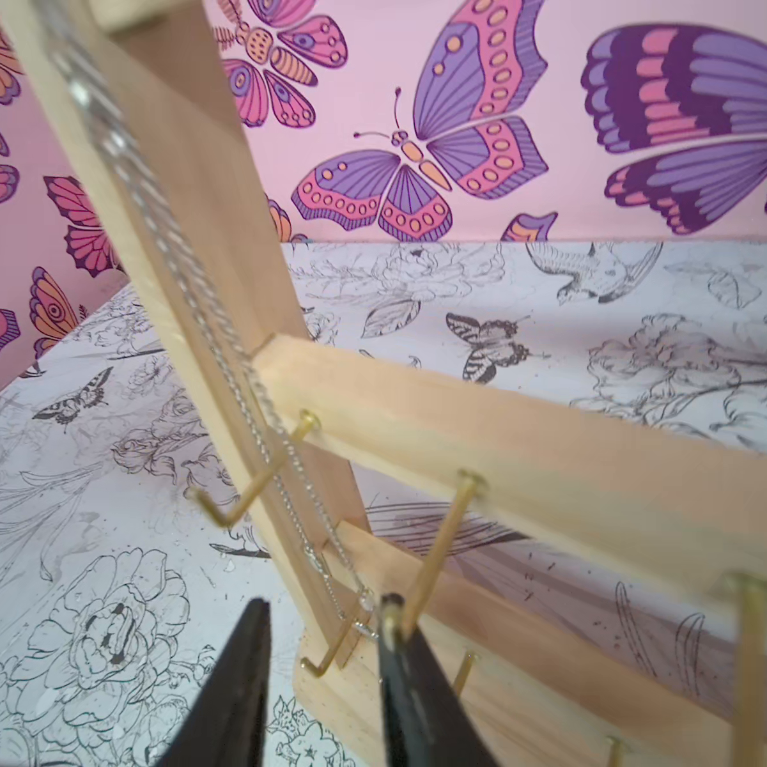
To grasp the gold hook seen at (472, 483), the jaws have to slide right.
In this camera frame, the fingers aim at the gold hook seen at (472, 483) once they move up.
Looking through the camera, the gold hook seen at (472, 483) is about 8.4 cm away.
